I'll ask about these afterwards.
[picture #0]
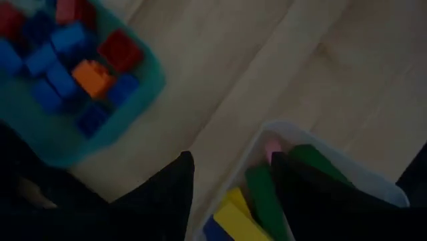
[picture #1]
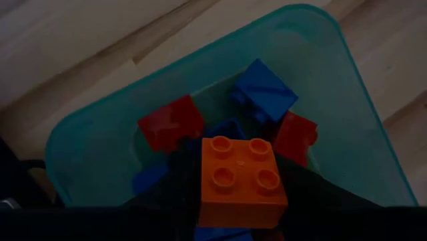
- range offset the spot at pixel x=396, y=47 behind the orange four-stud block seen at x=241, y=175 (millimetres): 74
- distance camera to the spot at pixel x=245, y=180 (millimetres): 80
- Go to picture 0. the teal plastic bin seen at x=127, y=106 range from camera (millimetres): 214
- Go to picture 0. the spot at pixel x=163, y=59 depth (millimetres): 237
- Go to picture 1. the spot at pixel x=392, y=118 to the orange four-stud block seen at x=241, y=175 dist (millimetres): 145
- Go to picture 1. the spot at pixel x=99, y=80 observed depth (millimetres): 145
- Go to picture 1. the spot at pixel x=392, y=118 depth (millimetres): 158
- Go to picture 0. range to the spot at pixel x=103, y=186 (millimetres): 240
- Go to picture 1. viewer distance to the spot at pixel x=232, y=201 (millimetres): 74
